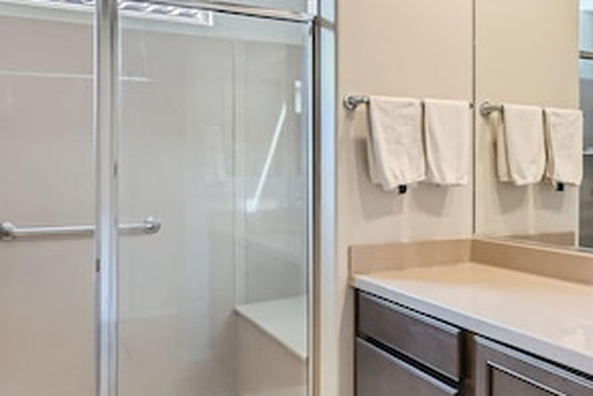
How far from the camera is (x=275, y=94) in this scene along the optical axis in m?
2.55

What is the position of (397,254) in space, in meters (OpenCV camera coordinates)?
(0.38, 0.20, 2.09)

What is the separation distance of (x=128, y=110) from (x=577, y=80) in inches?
71.1

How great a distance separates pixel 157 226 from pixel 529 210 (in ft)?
5.32

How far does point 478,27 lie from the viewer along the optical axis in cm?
216

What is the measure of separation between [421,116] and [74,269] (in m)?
1.75

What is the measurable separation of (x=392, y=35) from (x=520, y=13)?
55cm

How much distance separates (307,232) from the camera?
86.2 inches

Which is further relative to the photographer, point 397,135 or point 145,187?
point 145,187

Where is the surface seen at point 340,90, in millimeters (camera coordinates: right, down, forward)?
(161, -379, 1983)

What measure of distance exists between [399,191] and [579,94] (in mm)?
763

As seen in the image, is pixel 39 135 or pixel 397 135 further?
pixel 39 135

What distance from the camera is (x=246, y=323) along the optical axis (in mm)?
2782

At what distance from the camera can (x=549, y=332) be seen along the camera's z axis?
1269mm

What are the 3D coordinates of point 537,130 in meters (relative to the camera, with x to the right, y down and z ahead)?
(0.93, -0.26, 2.11)

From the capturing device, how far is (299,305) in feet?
7.66

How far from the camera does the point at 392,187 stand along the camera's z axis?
1.98 metres

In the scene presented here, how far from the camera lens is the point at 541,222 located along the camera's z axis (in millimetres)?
2113

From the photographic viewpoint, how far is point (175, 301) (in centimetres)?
283

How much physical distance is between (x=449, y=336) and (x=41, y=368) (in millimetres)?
2009
